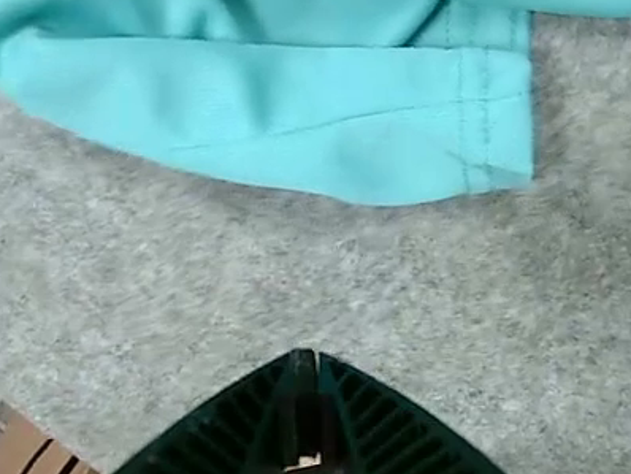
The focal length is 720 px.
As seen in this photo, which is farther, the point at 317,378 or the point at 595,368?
the point at 595,368

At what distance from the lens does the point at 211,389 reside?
247 mm

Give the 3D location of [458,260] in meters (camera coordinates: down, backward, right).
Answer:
(0.007, -0.225, 0.045)

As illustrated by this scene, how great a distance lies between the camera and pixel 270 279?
9.08 inches

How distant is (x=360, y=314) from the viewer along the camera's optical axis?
23.3 centimetres

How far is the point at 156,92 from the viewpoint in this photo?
0.177 meters

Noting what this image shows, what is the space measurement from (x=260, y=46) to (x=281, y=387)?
9.7 cm

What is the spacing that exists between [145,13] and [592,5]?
0.110 metres

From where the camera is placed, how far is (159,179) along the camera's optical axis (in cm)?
22.1

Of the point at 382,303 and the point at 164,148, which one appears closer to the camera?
the point at 164,148

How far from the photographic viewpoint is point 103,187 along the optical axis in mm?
222

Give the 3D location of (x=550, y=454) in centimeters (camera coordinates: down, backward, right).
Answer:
(7.6, -25.0, 8.3)

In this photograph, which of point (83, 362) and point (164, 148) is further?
point (83, 362)

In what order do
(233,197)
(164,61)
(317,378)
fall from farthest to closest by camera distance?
(233,197) → (164,61) → (317,378)

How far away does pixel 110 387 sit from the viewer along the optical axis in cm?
24.8

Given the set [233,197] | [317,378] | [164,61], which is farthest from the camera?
[233,197]

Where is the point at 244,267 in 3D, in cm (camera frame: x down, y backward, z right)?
(1.0, -22.9, -2.2)

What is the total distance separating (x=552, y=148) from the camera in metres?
0.210

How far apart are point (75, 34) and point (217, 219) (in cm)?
7.2

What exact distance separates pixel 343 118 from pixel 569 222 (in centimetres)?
8.5

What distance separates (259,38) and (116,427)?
145mm

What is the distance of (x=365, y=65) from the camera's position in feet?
0.592

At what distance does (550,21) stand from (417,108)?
1.98 inches
